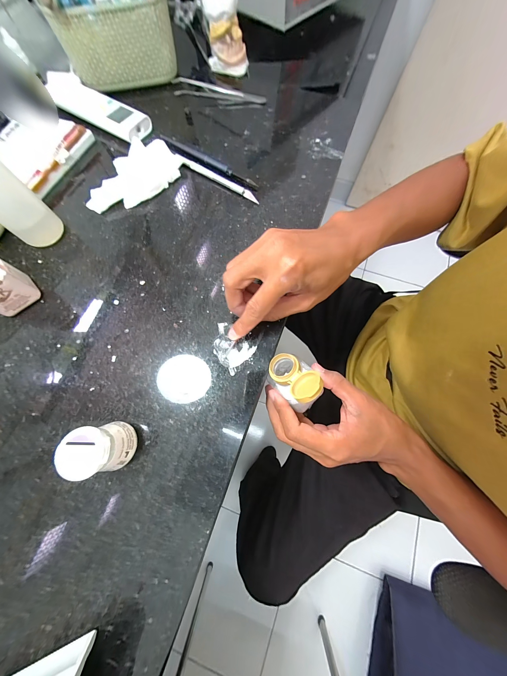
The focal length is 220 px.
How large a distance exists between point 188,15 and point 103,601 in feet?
2.543

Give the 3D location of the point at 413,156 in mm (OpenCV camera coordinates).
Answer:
(734, -836, 1026)

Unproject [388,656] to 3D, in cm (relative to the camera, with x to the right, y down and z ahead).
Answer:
(40.4, 95.3, 66.8)

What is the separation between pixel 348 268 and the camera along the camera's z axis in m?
0.208

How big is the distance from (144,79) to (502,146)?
502mm

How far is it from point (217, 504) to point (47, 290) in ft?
0.935

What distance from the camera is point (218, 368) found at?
22.2cm

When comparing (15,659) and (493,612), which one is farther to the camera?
(493,612)

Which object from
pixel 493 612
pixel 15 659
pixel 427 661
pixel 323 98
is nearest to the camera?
pixel 15 659

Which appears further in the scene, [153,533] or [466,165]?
[466,165]

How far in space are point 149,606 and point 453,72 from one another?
152.2cm

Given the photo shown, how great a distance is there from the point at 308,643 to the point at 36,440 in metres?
1.139

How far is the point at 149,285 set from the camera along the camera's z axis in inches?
9.95

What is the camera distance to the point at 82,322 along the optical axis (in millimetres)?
238

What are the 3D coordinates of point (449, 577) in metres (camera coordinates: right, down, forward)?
(0.245, 0.300, 0.280)

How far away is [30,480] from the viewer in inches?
7.46

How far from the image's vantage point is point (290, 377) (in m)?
0.207

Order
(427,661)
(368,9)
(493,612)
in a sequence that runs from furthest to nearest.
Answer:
(427,661) → (368,9) → (493,612)

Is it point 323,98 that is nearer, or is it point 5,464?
point 5,464

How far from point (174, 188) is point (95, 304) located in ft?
0.614

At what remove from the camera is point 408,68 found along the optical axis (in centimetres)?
73.5

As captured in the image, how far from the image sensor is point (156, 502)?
7.31 inches

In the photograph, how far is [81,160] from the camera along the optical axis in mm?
323
